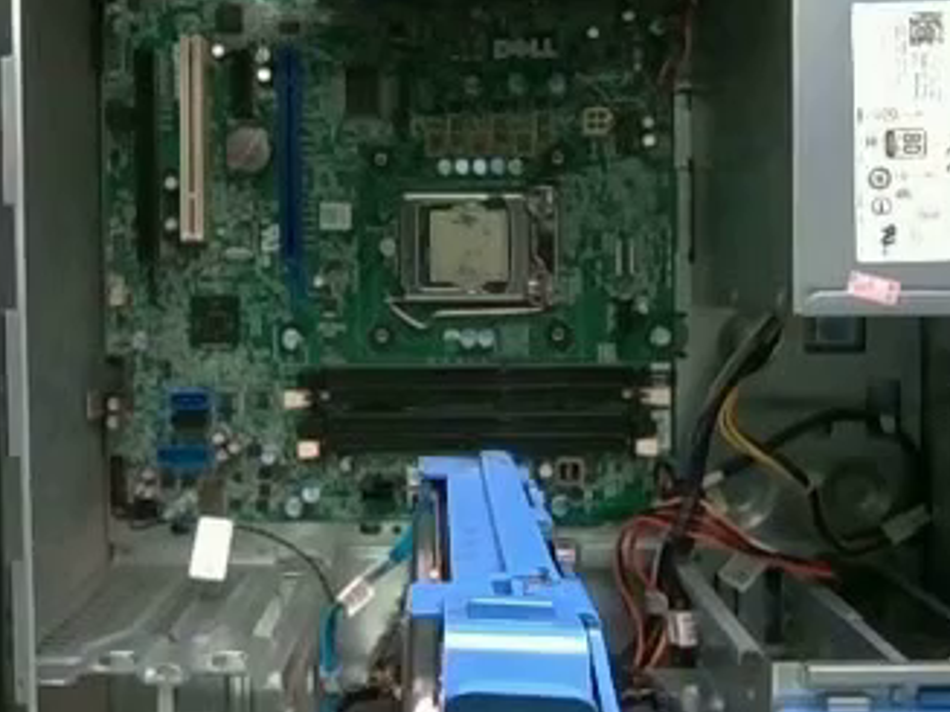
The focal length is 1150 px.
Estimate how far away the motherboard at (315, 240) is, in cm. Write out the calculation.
Physical size ≈ 24.2 cm
Endpoints: (104, 239), (674, 242)
Size in pixels = √((674 - 104)² + (242 - 239)²) = 570 px
Distance from the camera = focal length × physical size / size in pixels = 1150 × 24.2 / 570 = 48.8 cm
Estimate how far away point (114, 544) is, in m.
0.504
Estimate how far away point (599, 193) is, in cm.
48.5
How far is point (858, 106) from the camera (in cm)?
34.2
